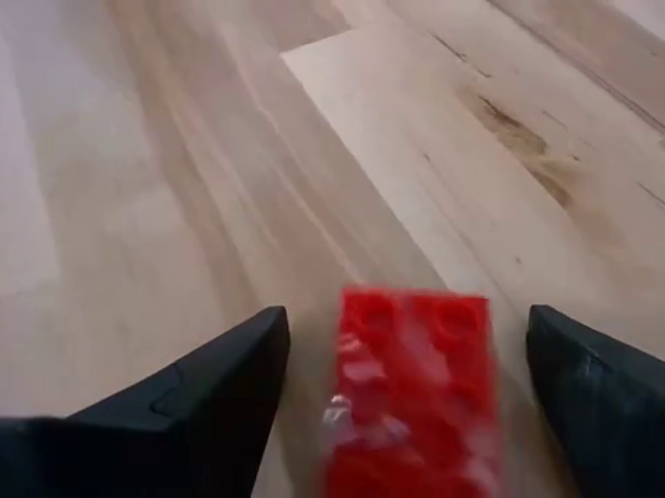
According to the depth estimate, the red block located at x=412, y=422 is 8.4 centimetres from the camera.
